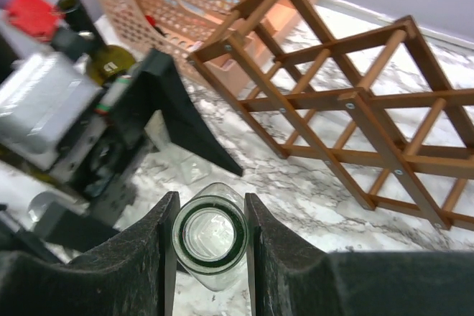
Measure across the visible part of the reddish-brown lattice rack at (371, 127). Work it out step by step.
True span ≈ 20.2 cm
Edge pixels: (340, 180), (424, 38)
Span in the image = sqrt((424 - 340)^2 + (180 - 38)^2) = 165 px
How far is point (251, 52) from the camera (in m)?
0.556
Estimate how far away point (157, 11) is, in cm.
67.5
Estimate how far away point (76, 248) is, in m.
0.183
